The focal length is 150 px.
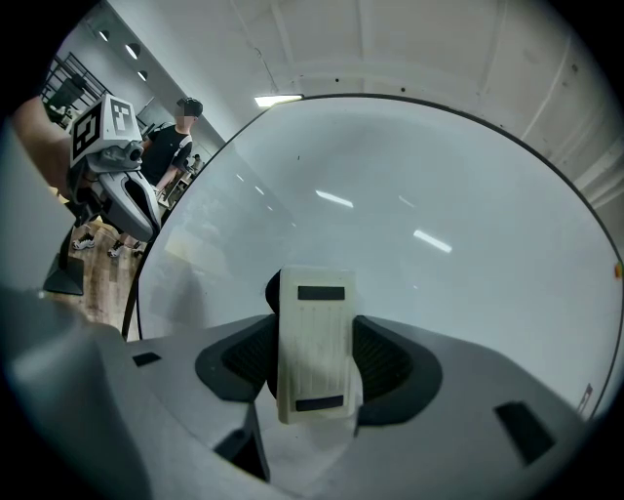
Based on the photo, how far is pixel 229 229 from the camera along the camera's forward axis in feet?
0.69

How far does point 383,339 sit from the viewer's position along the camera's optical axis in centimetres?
6.0

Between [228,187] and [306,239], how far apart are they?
23.2cm

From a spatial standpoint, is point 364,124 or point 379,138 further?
point 364,124

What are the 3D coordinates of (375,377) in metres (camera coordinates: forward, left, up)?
(0.060, -0.034, -0.071)

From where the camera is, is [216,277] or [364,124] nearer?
[216,277]

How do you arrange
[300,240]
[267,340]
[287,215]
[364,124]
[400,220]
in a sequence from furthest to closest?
[364,124] → [287,215] → [300,240] → [400,220] → [267,340]

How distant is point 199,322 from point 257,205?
193mm

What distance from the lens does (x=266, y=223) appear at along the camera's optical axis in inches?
7.34

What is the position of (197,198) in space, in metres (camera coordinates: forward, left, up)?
(0.318, 0.302, 0.122)

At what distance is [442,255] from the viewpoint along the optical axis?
0.10 meters

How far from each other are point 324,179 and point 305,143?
0.374 feet

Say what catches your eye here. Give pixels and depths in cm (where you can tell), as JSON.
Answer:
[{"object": "white eraser", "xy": [314, 345], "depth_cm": 8.0}, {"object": "person", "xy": [171, 147]}]

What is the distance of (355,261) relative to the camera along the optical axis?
0.13 metres

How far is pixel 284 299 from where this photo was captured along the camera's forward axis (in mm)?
86

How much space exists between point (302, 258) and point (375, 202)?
96 mm

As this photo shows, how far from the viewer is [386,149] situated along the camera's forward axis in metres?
0.17

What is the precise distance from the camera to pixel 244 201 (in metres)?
0.23
